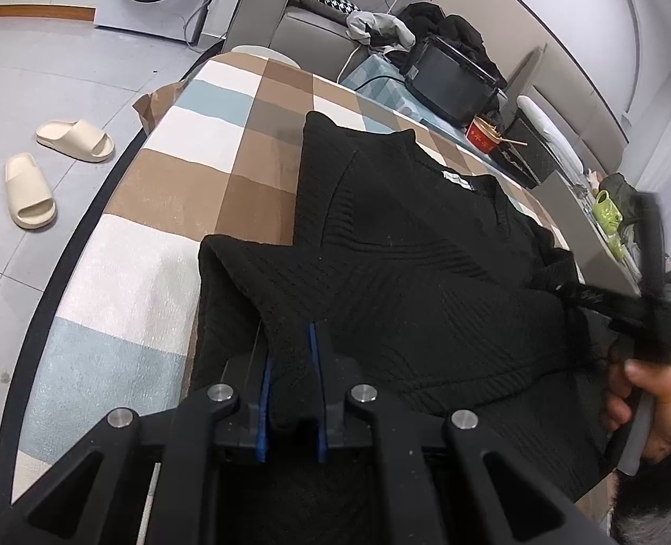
Input: Where along the depth axis is point [77, 289], counting from the camera? Tell me briefly.
Output: 127mm or so.
Input: Which sits closer to the camera, point [83, 340] or point [236, 382], in this frame? Tell me briefly.
Output: Should be point [236, 382].
Input: How far into the scene is point [372, 366], counting from the camera? Answer in a sentence.
Output: It's 173mm away.
Input: Checking: how far is point [45, 197] from my camera right now? Answer in a sentence.
Output: It's 536mm away.
Input: Depth of point [155, 34] from the viewer? Tell me briefly.
Output: Maybe 1243mm.
Input: Along the viewing direction, how far away is point [468, 12]? Answer in a sentence.
Output: It's 1833mm away.
